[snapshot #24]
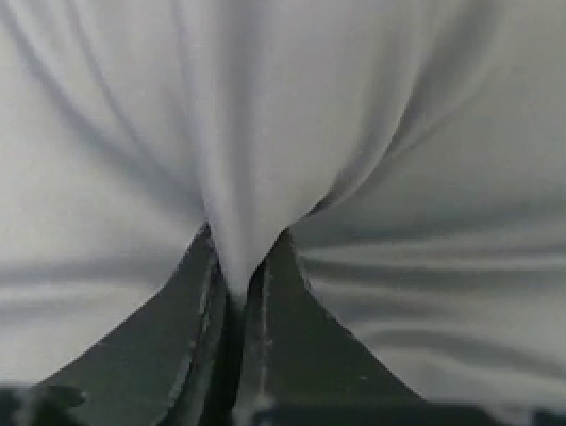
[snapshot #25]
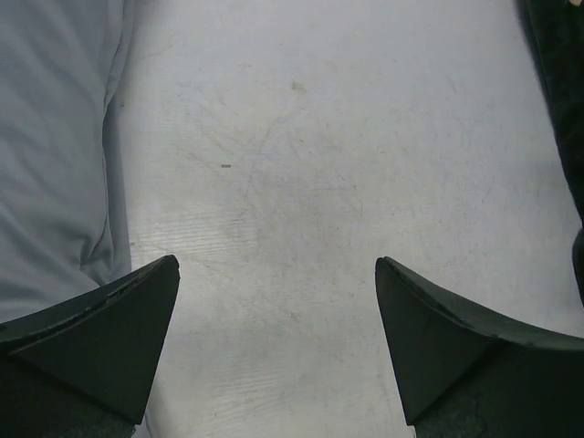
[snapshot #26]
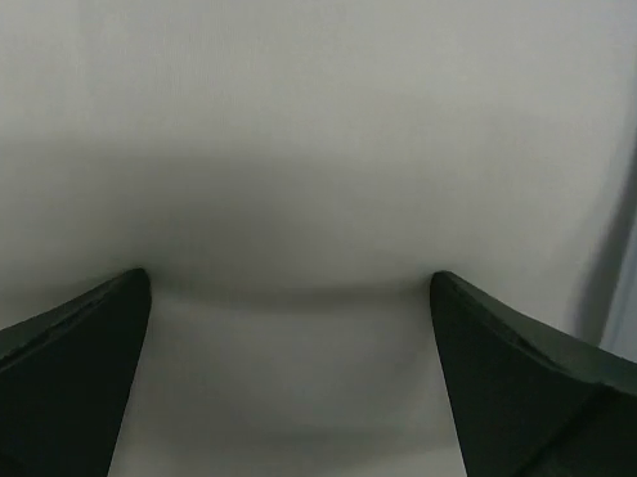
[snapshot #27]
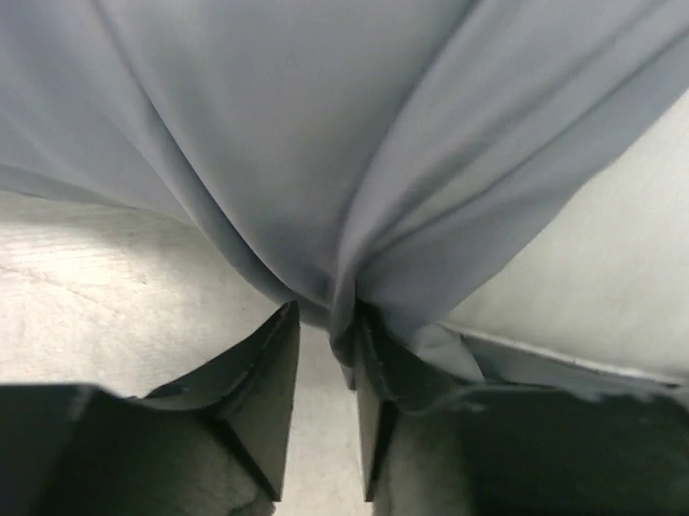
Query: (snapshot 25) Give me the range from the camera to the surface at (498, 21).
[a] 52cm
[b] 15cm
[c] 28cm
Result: a
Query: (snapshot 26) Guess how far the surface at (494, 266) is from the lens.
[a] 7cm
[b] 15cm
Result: b
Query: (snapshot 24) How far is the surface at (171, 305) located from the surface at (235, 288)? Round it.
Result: 1cm
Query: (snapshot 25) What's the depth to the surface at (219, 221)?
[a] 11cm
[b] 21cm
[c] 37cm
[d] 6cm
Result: c
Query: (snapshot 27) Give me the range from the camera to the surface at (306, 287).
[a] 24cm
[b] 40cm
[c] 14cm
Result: c
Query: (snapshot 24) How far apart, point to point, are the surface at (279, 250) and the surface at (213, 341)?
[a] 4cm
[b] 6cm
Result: a
